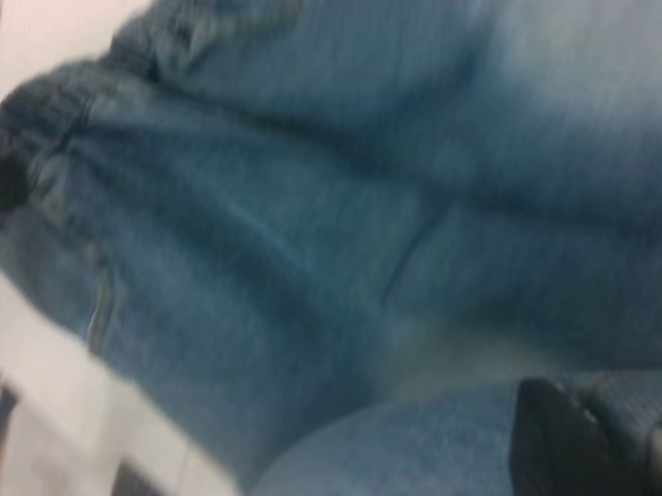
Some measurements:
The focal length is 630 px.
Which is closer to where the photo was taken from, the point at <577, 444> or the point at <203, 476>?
Closer: the point at <577, 444>
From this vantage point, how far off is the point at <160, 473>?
It's roughly 0.455m from the lens.
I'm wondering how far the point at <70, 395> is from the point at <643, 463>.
The distance is about 0.521m.
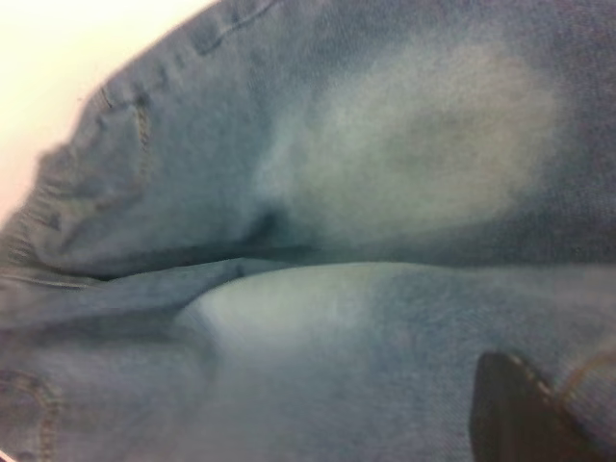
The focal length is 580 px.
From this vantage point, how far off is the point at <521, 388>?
It's roughly 0.108m from the lens.
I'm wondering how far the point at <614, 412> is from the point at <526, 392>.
The distance is about 0.015m.
